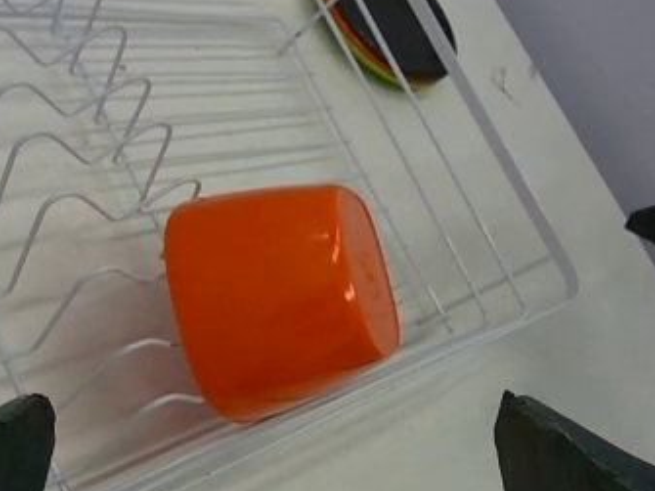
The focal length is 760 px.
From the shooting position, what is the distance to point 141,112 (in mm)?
490

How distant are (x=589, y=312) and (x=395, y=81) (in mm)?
276

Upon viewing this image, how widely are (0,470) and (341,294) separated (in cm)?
20.7

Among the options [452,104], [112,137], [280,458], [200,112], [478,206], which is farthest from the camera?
[452,104]

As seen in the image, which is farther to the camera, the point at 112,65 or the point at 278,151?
the point at 278,151

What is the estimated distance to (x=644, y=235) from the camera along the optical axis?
1.709 feet

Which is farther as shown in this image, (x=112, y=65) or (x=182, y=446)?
(x=112, y=65)

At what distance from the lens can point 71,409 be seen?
369mm

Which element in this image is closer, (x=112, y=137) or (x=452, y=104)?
(x=112, y=137)

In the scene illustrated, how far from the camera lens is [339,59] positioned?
64.9 centimetres

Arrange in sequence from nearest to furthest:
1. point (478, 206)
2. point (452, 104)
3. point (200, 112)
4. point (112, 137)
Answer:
1. point (112, 137)
2. point (200, 112)
3. point (478, 206)
4. point (452, 104)

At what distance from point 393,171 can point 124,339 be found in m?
0.292

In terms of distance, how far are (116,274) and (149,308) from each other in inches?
1.02

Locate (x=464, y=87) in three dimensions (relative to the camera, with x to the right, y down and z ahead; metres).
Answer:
(0.122, -0.140, 0.702)

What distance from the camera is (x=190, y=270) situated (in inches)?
13.01

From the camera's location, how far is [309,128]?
0.583 m

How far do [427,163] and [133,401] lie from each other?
1.166 ft

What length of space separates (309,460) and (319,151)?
0.239 m

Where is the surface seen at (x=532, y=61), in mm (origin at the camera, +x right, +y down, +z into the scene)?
(240, -213, 919)

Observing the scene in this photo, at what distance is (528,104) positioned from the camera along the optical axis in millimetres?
828

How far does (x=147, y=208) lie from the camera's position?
1.500ft

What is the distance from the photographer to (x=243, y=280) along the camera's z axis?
325 mm

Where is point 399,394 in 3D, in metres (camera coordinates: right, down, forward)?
(0.049, 0.101, 0.511)
